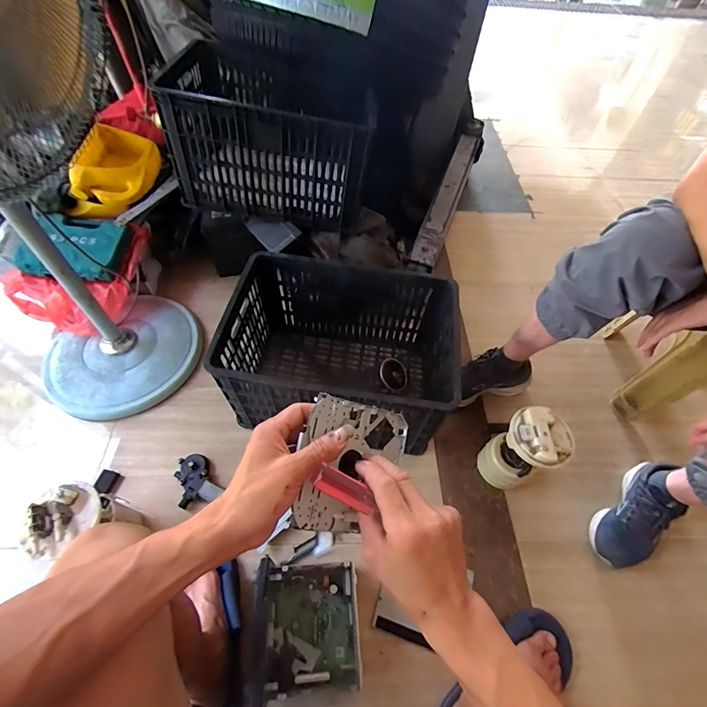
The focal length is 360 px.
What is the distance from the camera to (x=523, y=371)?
92.9cm

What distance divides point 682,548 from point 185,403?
46.71 inches

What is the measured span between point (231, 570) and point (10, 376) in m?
2.040

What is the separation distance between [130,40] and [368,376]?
3.635 ft

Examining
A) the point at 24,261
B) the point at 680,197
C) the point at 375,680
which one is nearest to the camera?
the point at 680,197

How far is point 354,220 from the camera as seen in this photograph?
0.980 meters

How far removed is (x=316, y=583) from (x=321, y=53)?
113.3 cm

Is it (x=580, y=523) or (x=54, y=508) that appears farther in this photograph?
(x=580, y=523)

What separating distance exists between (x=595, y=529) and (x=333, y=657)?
0.602 m

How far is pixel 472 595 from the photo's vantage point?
307 millimetres

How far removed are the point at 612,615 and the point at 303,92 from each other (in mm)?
1376

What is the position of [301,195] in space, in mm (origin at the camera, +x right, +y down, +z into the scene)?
(-131, -402, 912)

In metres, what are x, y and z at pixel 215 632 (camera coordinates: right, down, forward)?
(-0.228, 0.461, 0.595)

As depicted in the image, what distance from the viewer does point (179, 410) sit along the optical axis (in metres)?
0.910

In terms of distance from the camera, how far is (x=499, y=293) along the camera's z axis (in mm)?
1212

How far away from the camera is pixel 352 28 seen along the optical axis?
0.743 metres

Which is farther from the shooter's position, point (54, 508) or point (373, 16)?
point (373, 16)

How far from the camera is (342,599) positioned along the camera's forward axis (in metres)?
0.695

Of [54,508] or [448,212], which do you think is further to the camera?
[448,212]

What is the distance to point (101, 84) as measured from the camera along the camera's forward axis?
3.470 ft

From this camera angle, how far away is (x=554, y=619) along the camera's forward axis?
2.231ft

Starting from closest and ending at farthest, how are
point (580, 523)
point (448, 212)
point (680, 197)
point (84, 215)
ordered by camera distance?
point (680, 197), point (580, 523), point (84, 215), point (448, 212)

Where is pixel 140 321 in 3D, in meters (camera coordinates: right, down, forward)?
(-0.598, -0.090, 1.008)
